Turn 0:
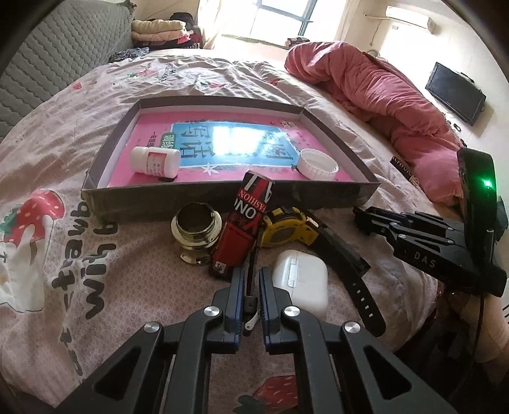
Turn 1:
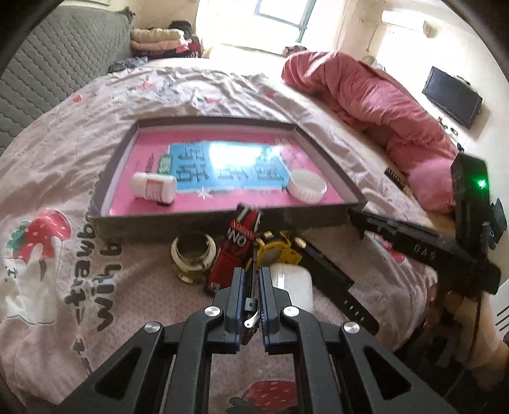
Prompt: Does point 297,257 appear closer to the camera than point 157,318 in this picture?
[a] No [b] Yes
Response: [a]

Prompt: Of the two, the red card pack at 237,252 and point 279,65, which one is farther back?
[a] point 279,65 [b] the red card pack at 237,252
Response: [a]

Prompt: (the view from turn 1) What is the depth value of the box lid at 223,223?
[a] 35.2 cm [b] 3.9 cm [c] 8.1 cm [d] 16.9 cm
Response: [d]

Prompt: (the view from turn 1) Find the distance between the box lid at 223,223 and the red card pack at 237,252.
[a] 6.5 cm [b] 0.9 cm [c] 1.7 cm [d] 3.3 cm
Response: [d]

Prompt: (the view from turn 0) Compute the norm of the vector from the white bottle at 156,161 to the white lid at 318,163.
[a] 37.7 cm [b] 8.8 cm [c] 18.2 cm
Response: [c]

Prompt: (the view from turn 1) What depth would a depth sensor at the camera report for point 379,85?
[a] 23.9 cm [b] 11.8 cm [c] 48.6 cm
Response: [c]

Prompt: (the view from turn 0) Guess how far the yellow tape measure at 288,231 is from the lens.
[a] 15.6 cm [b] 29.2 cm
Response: [a]

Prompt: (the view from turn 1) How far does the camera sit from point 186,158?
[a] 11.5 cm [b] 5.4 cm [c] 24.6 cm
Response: [c]

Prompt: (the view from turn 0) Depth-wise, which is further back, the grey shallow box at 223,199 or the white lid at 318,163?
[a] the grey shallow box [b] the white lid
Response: [b]

